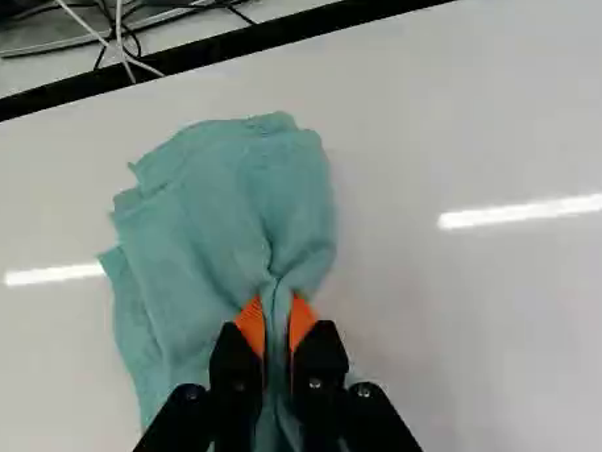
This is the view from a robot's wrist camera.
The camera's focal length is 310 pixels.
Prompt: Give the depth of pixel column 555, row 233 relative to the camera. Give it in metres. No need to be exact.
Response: about 0.21 metres

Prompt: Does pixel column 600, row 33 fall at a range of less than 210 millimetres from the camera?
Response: no

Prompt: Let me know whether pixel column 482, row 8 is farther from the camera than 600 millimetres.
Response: no

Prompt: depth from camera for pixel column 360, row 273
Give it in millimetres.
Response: about 212 millimetres

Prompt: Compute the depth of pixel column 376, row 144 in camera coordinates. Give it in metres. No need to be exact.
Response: about 0.25 metres

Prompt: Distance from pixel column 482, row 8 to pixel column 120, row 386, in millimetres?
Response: about 409 millimetres

